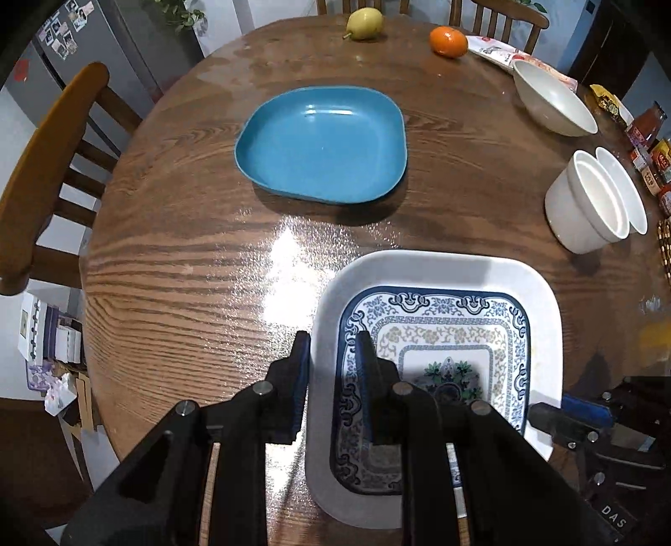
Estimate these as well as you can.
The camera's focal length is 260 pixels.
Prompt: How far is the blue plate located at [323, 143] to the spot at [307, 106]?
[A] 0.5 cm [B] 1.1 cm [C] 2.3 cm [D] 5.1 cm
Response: [D]

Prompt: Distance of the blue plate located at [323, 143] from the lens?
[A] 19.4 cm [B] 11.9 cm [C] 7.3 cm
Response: [A]

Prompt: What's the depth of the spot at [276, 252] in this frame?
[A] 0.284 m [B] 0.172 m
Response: [B]

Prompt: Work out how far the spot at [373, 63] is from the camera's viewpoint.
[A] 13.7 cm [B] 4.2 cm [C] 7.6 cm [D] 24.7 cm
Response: [D]

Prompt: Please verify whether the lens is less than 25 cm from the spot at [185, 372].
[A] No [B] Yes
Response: [B]

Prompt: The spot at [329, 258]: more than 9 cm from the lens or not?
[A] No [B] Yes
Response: [B]

